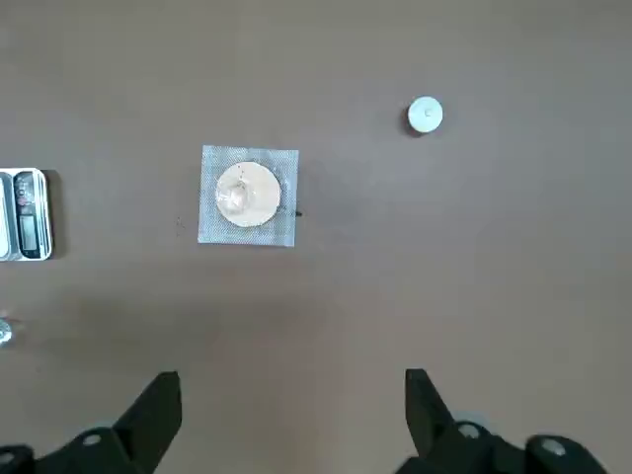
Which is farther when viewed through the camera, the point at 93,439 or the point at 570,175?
the point at 570,175

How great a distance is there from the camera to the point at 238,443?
660 mm

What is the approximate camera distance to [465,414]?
2.122 feet

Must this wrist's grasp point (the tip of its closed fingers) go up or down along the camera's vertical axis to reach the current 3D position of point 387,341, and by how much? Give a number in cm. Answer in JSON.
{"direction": "down", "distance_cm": 11.7}

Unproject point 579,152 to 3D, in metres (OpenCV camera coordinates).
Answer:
(0.417, -0.137, 0.604)

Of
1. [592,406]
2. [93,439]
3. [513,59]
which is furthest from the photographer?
[592,406]

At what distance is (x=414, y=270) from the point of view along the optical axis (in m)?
0.627

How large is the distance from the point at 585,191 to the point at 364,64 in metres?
0.407

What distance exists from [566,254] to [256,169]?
0.514 metres

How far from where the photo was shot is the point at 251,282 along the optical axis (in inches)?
24.96

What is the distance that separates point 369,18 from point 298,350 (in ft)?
1.791

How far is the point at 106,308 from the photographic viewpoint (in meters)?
0.642

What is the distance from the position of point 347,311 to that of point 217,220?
0.267 meters

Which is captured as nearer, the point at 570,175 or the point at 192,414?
the point at 570,175

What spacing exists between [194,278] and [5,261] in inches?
12.56

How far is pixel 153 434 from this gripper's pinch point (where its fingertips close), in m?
0.057

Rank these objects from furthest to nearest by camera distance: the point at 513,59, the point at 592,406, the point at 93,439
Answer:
1. the point at 592,406
2. the point at 513,59
3. the point at 93,439

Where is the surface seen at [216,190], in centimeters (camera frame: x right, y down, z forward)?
(-13.0, -6.3, 49.4)

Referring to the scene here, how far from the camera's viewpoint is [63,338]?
649mm

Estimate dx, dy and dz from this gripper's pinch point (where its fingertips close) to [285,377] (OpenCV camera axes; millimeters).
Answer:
(-45, 182, 492)

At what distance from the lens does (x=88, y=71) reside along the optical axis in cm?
60.8

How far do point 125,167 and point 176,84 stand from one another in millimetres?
157

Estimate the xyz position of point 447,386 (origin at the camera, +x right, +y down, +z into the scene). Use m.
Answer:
(0.221, 0.250, 0.643)

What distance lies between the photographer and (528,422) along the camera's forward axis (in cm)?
64.5

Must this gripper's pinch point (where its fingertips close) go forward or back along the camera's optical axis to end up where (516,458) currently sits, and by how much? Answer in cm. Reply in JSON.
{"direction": "back", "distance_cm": 6.2}

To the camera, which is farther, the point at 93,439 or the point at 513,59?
the point at 513,59

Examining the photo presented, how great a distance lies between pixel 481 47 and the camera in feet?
1.946
